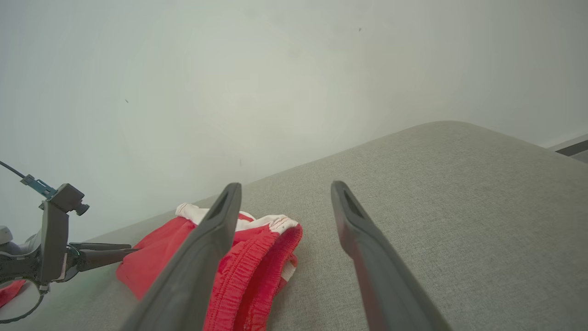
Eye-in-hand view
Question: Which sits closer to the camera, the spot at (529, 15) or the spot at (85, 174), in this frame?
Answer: The spot at (529, 15).

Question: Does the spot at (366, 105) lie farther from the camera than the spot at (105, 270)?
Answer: Yep.

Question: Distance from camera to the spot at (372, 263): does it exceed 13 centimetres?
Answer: Nope.

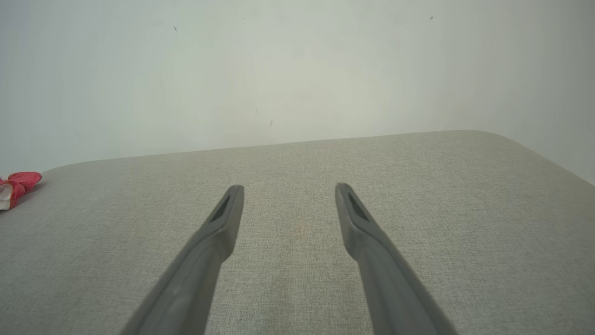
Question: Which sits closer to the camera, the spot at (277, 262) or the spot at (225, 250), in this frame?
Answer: The spot at (225, 250).

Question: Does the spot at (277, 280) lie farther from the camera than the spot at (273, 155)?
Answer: Nope.

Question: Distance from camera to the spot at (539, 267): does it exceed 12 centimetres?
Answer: Yep.

